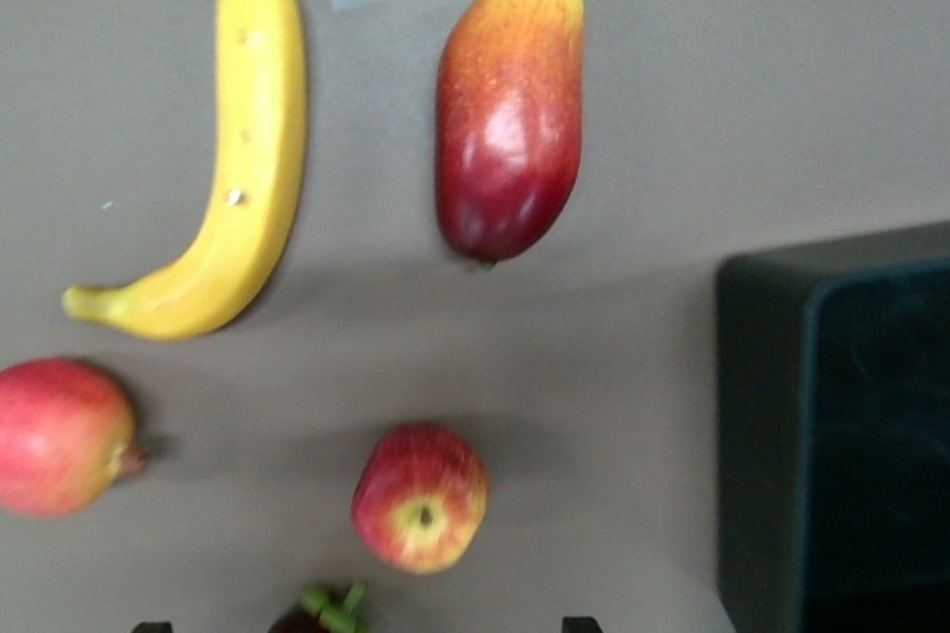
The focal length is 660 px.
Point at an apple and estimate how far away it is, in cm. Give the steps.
Location: (420, 496)
Edges: (389, 563), (455, 432)
Apparent size = √((455 - 389)² + (563 - 432)²) = 147 px
Real size ≈ 7.4 cm
Depth = focal length × real size / apparent size = 660 × 7.4 / 147 = 33.2 cm
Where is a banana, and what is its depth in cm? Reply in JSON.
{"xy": [258, 159], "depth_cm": 28.7}
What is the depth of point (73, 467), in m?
0.308
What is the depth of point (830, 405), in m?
0.365
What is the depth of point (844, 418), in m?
0.367
